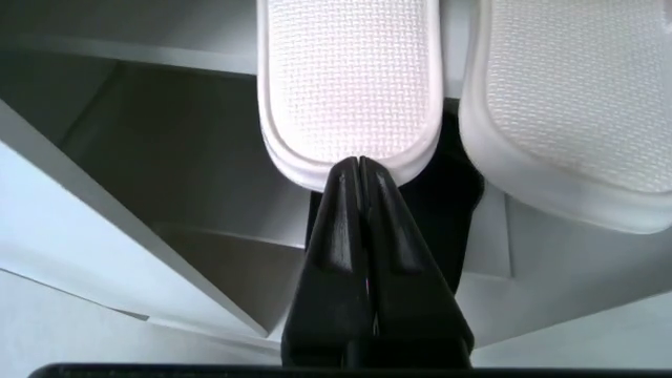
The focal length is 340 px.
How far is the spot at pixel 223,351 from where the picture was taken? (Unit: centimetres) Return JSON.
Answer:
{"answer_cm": 72.3}
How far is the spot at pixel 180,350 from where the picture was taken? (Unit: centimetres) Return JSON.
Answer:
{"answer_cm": 72.8}
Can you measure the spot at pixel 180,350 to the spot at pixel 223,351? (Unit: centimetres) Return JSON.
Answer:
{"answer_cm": 9.5}
